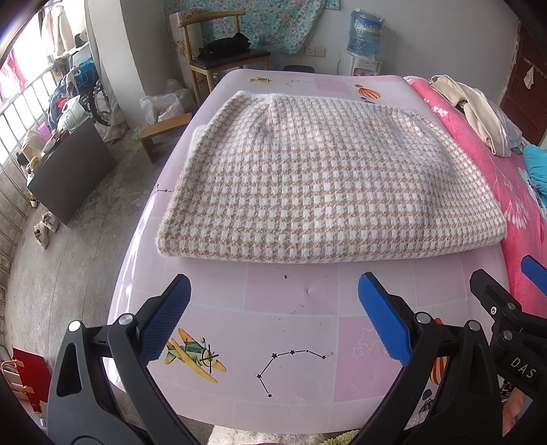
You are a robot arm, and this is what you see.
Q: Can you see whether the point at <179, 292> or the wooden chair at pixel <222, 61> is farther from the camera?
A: the wooden chair at pixel <222, 61>
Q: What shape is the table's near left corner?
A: Rounded
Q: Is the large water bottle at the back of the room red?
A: No, it's blue.
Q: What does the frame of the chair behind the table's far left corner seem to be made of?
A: The chair's frame seems to be made of wood.
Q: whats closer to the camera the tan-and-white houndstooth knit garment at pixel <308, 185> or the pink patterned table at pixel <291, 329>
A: the pink patterned table
